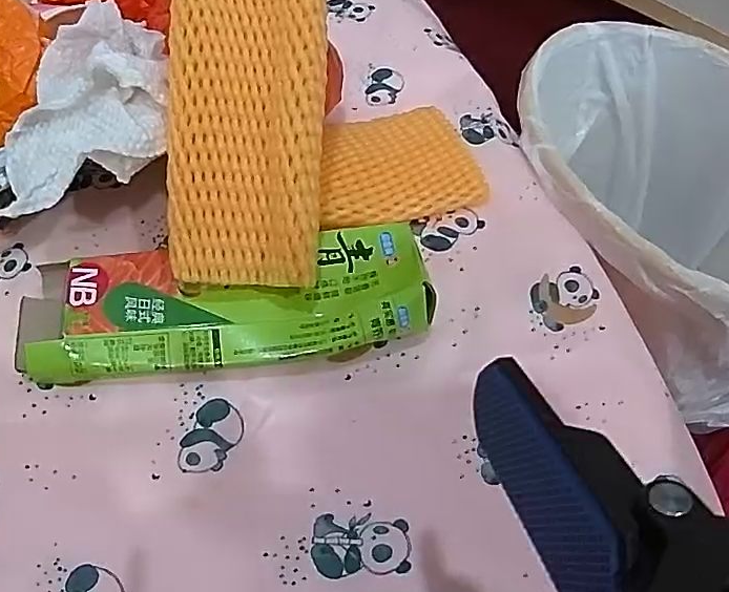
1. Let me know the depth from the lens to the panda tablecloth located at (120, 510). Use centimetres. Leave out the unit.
22
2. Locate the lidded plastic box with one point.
not in the image
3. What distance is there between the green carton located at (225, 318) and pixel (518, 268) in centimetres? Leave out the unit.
14
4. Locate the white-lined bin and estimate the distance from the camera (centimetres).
(698, 197), 49 cm
